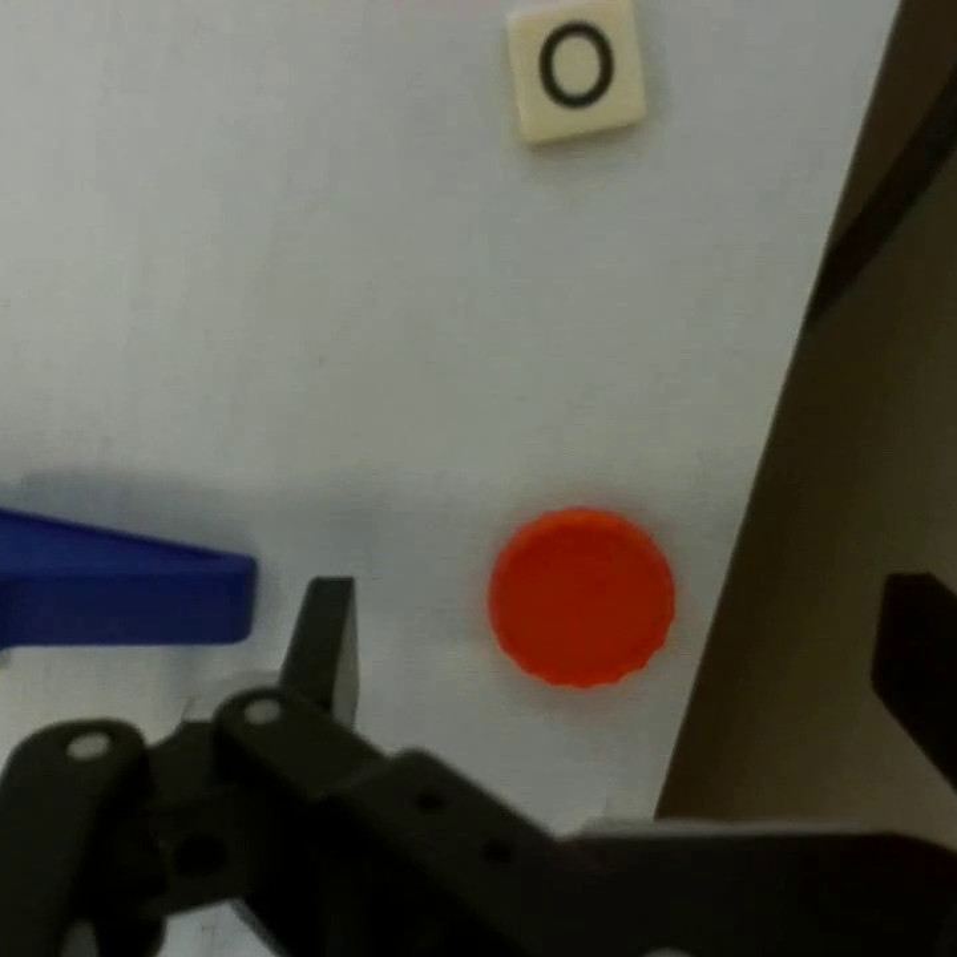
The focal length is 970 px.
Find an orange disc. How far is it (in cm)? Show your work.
Location: (580, 582)
Edge pixels: (489, 597), (674, 597)
Size in the image = 674 - 489 = 185 px
Actual size ≈ 3.1 cm
Depth = focal length * actual size / size in the image = 970 * 3.1 / 185 = 16.3 cm
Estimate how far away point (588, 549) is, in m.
0.16
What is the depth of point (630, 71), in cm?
14.3
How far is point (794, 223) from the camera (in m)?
0.15
